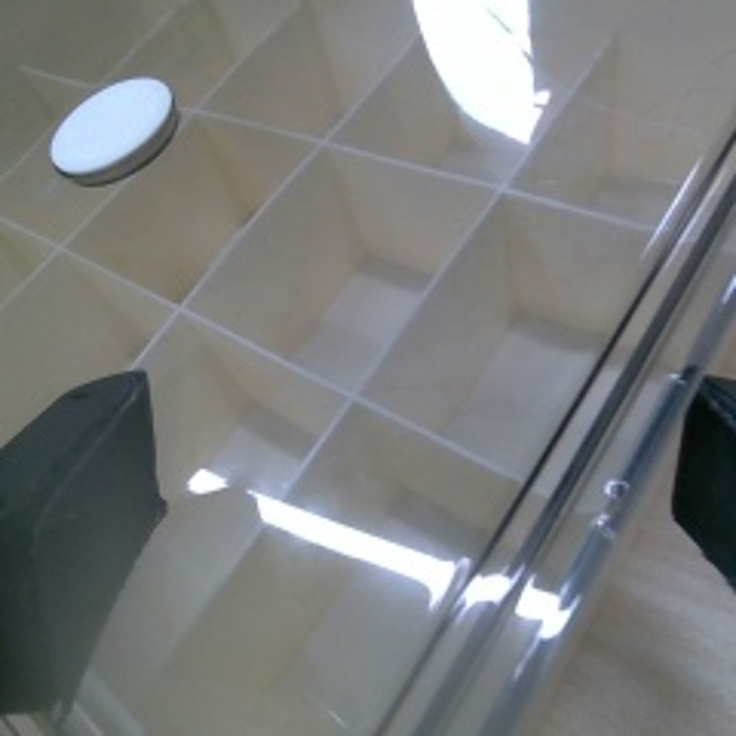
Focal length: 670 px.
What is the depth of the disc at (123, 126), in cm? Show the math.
Physical size ≈ 3.3 cm
Edges: (57, 167), (173, 97)
Apparent size = √((173 − 57)² + (167 − 97)²) = 135 px
Depth = focal length × physical size / apparent size = 670 × 3.3 / 135 = 16.4 cm
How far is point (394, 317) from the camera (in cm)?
20.8
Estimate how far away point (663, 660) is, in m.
0.14
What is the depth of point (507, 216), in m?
0.16
